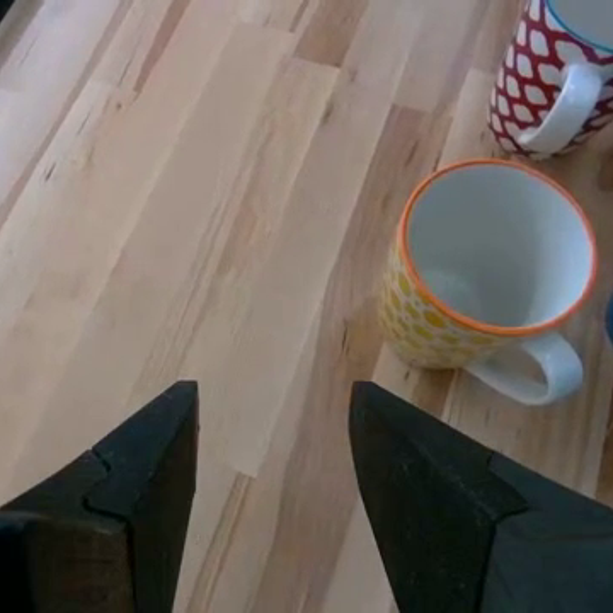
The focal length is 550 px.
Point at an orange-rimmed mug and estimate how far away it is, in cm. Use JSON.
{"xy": [491, 263], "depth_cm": 30.6}
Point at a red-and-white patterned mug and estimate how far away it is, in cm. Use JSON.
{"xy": [593, 48], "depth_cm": 27.2}
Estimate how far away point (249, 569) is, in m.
0.299
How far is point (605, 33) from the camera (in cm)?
30.0
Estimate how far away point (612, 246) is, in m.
0.349
